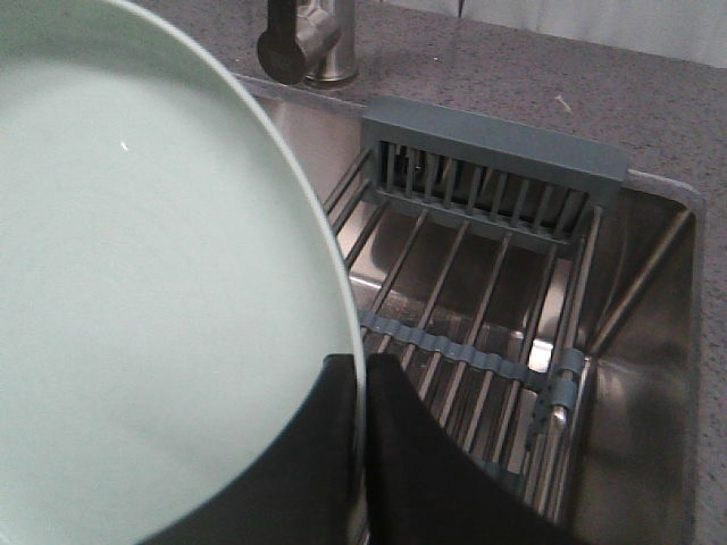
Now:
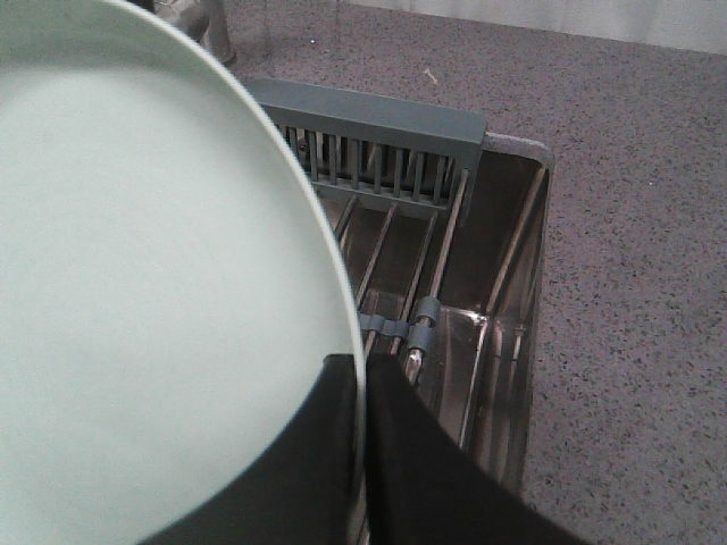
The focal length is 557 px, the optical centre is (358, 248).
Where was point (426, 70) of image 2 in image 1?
[558, 97]
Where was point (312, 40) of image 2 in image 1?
[435, 57]
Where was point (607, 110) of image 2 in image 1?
out of view
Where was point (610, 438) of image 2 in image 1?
out of view
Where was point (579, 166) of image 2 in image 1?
out of view
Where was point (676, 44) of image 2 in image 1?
out of view
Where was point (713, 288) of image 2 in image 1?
out of view
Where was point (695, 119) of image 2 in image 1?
out of view
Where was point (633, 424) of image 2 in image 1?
out of view
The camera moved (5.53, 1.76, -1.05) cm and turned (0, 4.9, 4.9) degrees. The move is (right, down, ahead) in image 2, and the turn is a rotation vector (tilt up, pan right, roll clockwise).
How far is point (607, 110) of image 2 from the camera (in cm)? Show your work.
Same point in image 1: out of view, so can't triangulate
Depth by eye: about 44.7 cm
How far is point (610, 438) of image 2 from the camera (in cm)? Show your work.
Same point in image 1: out of view, so can't triangulate
Depth by eye: about 26.4 cm
